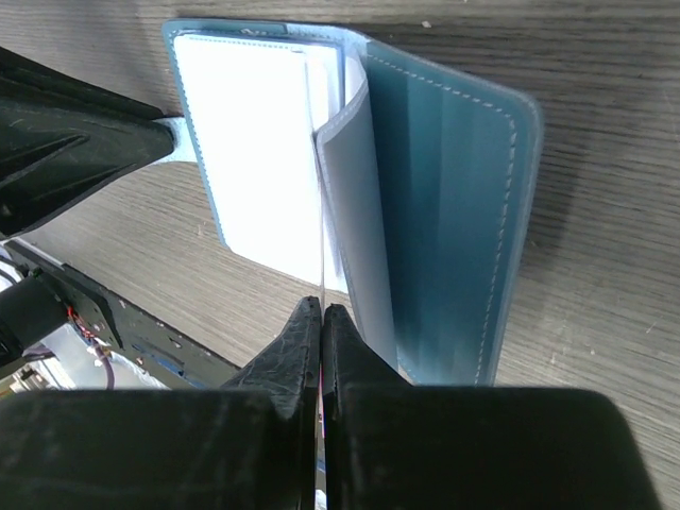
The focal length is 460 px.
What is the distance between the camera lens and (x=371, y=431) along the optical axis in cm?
3.3

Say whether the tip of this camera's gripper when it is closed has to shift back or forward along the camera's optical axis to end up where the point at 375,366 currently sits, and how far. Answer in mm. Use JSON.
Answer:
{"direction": "back", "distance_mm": 60}

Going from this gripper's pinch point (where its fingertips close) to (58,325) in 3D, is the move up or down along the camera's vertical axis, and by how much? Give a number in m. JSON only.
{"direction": "down", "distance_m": 0.057}

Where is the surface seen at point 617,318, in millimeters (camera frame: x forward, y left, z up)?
(135, -82, -19)

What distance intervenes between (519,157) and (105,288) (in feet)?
1.34

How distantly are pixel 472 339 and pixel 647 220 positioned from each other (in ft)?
0.18

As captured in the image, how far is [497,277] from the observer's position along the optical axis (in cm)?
11.7

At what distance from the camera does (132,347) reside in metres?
0.45

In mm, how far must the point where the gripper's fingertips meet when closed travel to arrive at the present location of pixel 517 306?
65

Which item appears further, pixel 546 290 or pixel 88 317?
pixel 88 317

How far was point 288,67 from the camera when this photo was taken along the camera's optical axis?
144mm

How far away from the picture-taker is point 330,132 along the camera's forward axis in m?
0.10

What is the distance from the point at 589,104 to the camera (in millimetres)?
110

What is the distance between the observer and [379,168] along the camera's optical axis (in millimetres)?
130

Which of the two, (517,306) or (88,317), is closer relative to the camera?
(517,306)

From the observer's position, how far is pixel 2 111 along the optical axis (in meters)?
0.16

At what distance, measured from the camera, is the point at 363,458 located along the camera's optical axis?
0.03 metres

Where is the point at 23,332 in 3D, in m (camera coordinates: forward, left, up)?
(0.443, 0.311, -0.076)

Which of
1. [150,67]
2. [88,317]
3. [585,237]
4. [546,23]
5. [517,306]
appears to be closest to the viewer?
[546,23]

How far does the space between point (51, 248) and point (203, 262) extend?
274 mm

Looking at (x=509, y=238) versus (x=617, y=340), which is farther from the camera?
(x=617, y=340)

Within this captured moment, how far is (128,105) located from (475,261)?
0.530ft

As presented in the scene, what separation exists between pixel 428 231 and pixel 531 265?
40 millimetres

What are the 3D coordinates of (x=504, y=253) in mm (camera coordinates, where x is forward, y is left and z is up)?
(113, -40, 0)

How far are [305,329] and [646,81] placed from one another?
0.10m

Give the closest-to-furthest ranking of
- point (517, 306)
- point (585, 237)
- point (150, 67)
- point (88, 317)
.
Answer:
point (585, 237) → point (517, 306) → point (150, 67) → point (88, 317)

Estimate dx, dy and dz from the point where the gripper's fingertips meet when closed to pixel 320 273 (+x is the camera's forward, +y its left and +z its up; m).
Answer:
(0.042, 0.003, 0.010)
